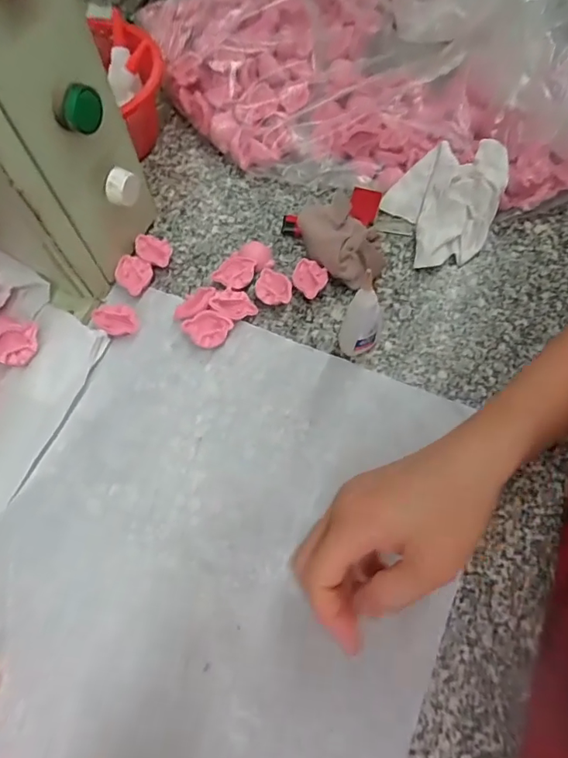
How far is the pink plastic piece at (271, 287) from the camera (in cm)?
41.7
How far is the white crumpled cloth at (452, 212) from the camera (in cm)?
43.8
